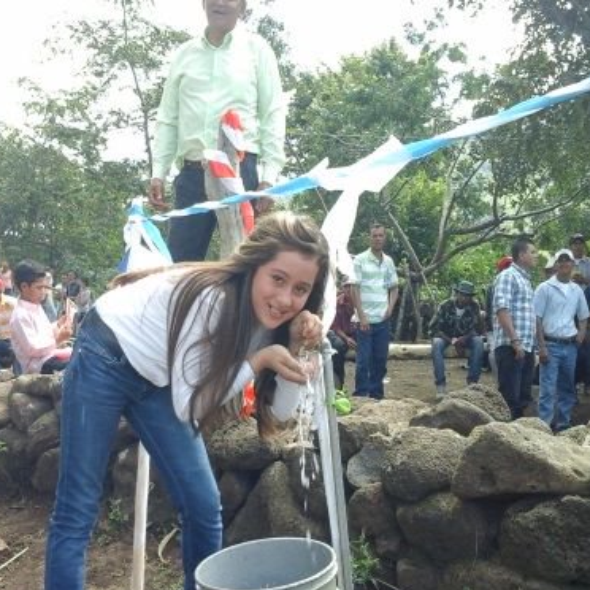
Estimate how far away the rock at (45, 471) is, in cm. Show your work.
Edge pixels: (52, 448), (45, 494)
Real size ≈ 27.4 cm
Apparent size = √((52 − 45)² + (494 − 448)²) = 47 px
Focal length ≈ 780 px
Distance from the camera = focal length × real size / apparent size = 780 × 27.4 / 47 = 454.7 cm
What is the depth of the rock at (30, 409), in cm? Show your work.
Edge pixels: (8, 406), (52, 406)
Real size ≈ 27.5 cm
Apparent size = 52 − 8 = 44 px
Distance from the camera = focal length × real size / apparent size = 780 × 27.5 / 44 = 487.5 cm
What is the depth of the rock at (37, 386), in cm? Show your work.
Edge pixels: (13, 381), (61, 388)
Real size ≈ 30.5 cm
Apparent size = √((61 − 13)² + (388 − 381)²) = 49 px
Distance from the camera = focal length × real size / apparent size = 780 × 30.5 / 49 = 485.5 cm
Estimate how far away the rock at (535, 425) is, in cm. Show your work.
Edge pixels: (512, 422), (553, 432)
Real size ≈ 18.1 cm
Apparent size = √((553 − 512)² + (432 − 422)²) = 42 px
Distance from the camera = focal length × real size / apparent size = 780 × 18.1 / 42 = 336.1 cm
